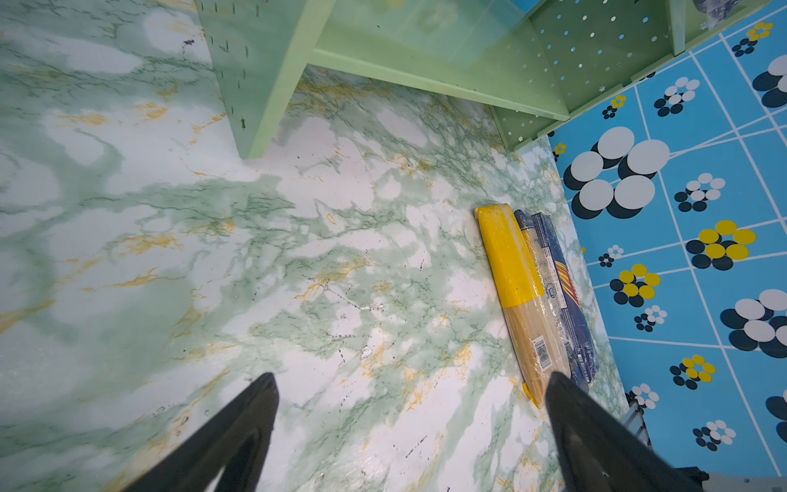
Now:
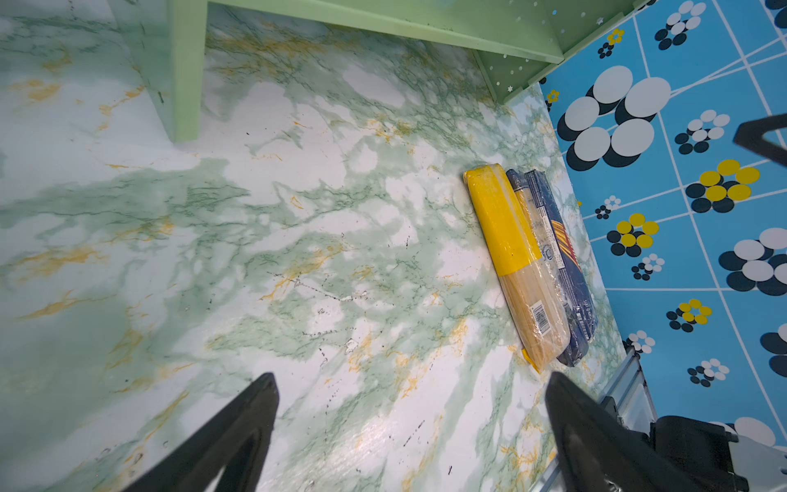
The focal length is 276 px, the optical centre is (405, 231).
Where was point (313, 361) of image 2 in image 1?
[332, 360]
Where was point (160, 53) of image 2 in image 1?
[256, 92]
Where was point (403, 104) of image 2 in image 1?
[426, 144]
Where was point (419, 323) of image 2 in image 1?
[427, 341]
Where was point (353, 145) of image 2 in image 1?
[381, 175]
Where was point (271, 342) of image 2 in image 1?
[299, 337]
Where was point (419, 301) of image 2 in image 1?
[429, 321]
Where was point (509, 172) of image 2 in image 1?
[517, 212]
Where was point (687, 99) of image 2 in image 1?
[685, 162]
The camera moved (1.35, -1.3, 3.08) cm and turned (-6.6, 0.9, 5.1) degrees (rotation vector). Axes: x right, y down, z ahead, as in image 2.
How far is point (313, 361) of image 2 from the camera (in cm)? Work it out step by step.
In image 1: (332, 360)
Lens distortion: small, but non-square pixels can throw off triangulation
Depth by eye: about 20.8 cm
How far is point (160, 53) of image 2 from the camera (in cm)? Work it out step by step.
In image 1: (256, 92)
Lens distortion: small, but non-square pixels can throw off triangulation
Depth by eye: about 13.6 cm
